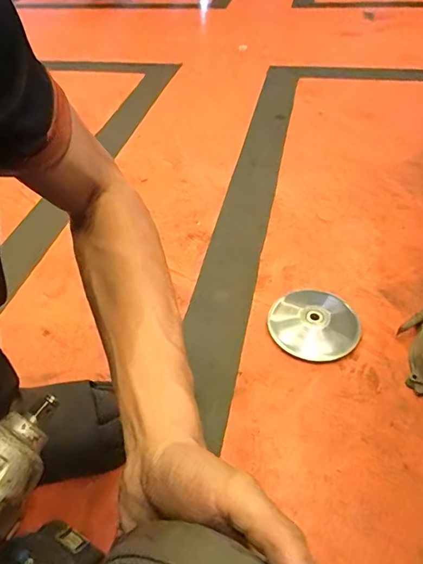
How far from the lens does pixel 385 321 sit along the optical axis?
62.9 cm

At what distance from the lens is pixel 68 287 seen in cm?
71.6

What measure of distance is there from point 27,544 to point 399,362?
1.600ft

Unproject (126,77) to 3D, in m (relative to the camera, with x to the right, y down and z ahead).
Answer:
(-0.273, -0.656, 1.348)

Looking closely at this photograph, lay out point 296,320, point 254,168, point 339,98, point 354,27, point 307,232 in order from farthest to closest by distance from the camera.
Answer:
point 354,27, point 339,98, point 254,168, point 307,232, point 296,320

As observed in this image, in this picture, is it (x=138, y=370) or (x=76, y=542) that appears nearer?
(x=138, y=370)

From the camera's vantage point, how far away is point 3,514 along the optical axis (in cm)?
25.8

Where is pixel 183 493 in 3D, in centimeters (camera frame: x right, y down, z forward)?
(-1.5, 10.9, 21.7)

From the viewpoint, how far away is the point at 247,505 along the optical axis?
0.647 ft

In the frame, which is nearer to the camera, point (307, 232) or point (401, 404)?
point (401, 404)

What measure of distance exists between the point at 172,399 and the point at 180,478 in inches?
2.24

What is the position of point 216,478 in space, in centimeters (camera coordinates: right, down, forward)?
(0.3, 10.0, 21.3)

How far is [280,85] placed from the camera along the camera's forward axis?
1238 millimetres

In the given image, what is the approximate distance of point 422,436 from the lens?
0.507 meters

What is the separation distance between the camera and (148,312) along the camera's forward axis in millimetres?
308

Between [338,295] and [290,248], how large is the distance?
137 millimetres

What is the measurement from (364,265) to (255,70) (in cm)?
104.7

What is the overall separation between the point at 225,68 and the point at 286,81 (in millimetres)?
444

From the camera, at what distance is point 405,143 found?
101.3 centimetres

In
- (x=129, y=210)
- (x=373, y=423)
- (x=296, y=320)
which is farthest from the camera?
(x=296, y=320)

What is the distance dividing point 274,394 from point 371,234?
402mm

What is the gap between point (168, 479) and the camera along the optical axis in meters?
0.225

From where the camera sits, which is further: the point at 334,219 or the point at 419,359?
the point at 334,219
